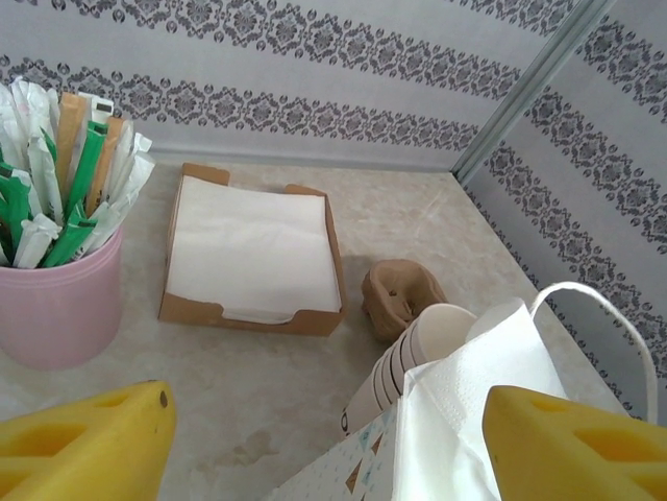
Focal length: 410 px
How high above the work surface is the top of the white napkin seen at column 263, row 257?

5.4 centimeters

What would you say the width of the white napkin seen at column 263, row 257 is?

19.8 centimeters

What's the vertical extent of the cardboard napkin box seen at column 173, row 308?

5.1 centimeters

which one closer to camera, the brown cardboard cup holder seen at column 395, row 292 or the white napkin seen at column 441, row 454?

the white napkin

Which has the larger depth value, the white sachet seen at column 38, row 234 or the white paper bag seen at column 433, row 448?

the white sachet

